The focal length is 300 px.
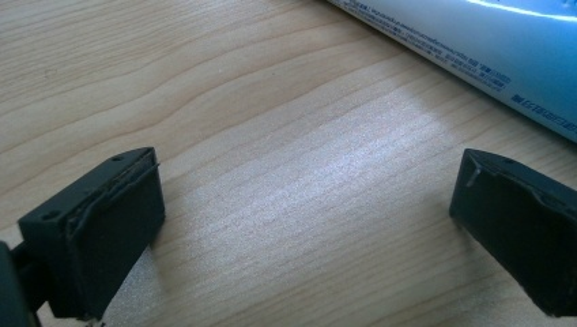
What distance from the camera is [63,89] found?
11.6 centimetres

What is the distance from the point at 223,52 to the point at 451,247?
11.3 cm

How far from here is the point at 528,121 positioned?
0.12 m

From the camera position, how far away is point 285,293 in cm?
9.0

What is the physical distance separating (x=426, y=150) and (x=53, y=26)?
16.4cm

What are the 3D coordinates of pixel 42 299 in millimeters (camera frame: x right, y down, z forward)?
(-47, 26, 56)

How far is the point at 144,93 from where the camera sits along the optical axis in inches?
4.55

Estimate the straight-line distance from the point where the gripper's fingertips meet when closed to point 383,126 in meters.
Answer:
0.03

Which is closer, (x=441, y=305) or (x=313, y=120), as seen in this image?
(x=441, y=305)

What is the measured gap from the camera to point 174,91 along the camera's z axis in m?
0.12

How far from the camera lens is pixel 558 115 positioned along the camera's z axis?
9.8 centimetres

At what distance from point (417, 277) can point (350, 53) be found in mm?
89

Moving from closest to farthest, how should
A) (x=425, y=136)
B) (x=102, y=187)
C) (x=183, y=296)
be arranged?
(x=102, y=187) < (x=183, y=296) < (x=425, y=136)

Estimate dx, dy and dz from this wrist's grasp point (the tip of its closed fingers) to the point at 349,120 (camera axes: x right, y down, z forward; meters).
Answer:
(0.013, -0.018, 0.001)

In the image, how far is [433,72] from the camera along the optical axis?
122mm

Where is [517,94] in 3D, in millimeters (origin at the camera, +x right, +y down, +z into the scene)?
(80, -24, 102)

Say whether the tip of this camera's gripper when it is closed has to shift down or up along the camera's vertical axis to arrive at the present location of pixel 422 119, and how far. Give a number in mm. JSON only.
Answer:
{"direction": "up", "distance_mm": 19}

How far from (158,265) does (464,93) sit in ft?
0.43

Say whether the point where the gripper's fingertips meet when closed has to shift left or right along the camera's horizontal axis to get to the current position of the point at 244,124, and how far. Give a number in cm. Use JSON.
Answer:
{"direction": "left", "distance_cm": 2.7}

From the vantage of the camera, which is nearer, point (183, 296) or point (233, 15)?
point (183, 296)

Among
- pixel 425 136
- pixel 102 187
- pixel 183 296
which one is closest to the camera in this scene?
pixel 102 187

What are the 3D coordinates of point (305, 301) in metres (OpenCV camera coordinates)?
(0.005, 0.042, 0.089)

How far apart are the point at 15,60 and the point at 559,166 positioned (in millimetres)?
216

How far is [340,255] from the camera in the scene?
0.310ft

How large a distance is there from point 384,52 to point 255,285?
0.10 meters

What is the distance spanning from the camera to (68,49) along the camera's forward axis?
123 millimetres

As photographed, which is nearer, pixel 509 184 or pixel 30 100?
pixel 509 184
